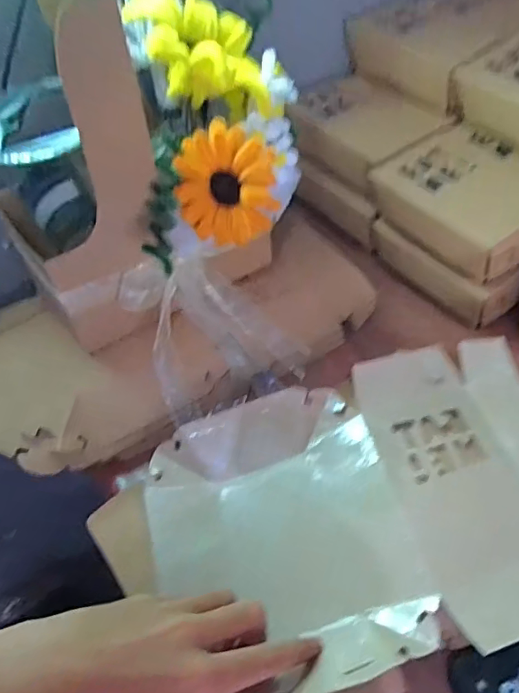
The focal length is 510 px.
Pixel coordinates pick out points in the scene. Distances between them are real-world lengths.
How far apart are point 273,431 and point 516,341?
0.814 ft

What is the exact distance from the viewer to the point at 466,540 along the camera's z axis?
0.301 m

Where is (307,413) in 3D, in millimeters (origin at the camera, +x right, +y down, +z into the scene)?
(39, 53, 383)

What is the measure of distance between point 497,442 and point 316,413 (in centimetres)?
13.6

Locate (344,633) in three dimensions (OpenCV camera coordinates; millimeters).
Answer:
(52, 173, 285)

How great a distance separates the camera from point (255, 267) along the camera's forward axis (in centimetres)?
47.9

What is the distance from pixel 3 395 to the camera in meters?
0.421

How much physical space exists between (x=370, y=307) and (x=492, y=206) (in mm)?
141

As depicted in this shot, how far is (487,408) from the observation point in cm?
36.3

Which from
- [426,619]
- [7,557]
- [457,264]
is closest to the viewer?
[426,619]

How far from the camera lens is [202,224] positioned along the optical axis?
37.6cm

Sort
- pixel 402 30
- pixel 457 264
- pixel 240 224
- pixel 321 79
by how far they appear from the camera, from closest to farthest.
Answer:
pixel 240 224
pixel 457 264
pixel 402 30
pixel 321 79

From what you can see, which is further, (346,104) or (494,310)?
(346,104)

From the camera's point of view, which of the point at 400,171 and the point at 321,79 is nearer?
the point at 400,171

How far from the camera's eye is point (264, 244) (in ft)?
1.568

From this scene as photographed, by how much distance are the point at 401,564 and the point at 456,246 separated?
10.44 inches

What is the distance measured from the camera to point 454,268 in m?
0.434

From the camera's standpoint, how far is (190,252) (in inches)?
16.82

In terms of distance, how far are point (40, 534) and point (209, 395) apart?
0.495 meters

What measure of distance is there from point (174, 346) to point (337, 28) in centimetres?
40.2

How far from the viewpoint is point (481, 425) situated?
0.355 metres

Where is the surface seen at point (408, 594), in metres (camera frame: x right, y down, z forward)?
(0.094, 0.157, 0.295)

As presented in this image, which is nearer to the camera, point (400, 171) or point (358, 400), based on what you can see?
point (358, 400)
